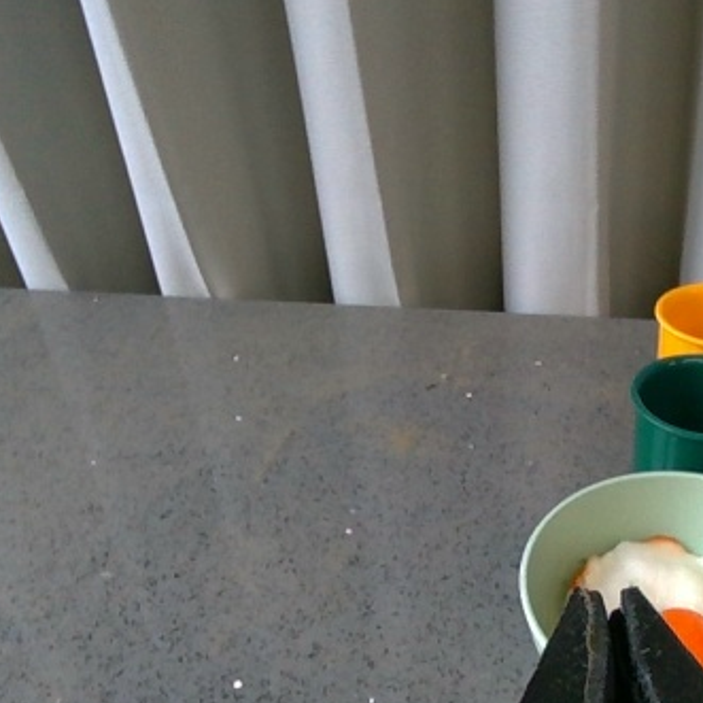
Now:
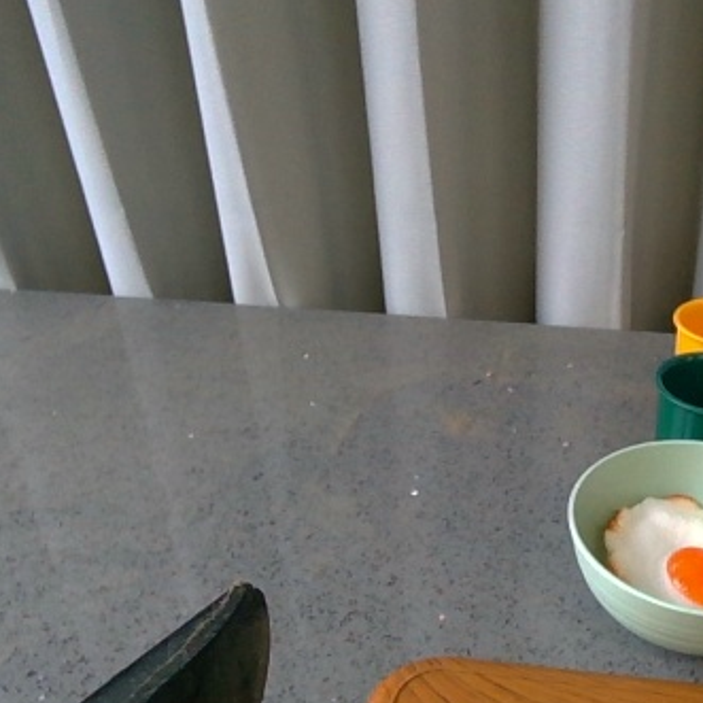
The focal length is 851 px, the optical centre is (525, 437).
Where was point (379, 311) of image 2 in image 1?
[324, 299]
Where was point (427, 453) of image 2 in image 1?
[368, 479]
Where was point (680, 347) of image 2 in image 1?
[663, 348]
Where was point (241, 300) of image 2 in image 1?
[167, 290]
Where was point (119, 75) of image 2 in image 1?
[2, 33]
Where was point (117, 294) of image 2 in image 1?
[29, 286]
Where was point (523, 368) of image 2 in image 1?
[485, 368]
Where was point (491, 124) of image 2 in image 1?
[442, 83]
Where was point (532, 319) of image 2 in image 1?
[498, 305]
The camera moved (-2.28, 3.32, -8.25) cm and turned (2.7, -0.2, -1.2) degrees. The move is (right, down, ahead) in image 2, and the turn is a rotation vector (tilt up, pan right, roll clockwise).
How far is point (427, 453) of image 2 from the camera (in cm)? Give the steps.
Match in image 1: (368, 479)
Lens distortion: small
With the camera's turn undone = (368, 479) rotated by (-2.7, 0.2, 1.2) degrees = (369, 516)
Parallax in y = 516 - 453 = 63 px
Pixels from centre = 516 - 437 = 79 px
Depth = (focal length * move down - pixels from centre * move ahead) / parallax = (851 * 3.32 - 79 * (-8.25)) / 63 = (2825.32 - (-651.75)) / 63 = 3477.07 / 63 = 55.2 cm
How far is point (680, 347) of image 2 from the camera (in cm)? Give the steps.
Match in image 1: (663, 348)
Lens distortion: small
With the camera's turn undone = (663, 348) rotated by (-2.7, 0.2, 1.2) degrees = (667, 391)
Parallax in y = 391 - 347 = 44 px
Pixels from centre = 391 - 437 = -46 px
Depth = (focal length * move down - pixels from centre * move ahead) / parallax = (851 * 3.32 - (-46) * (-8.25)) / 44 = (2825.32 - 379.5) / 44 = 2445.82 / 44 = 55.6 cm
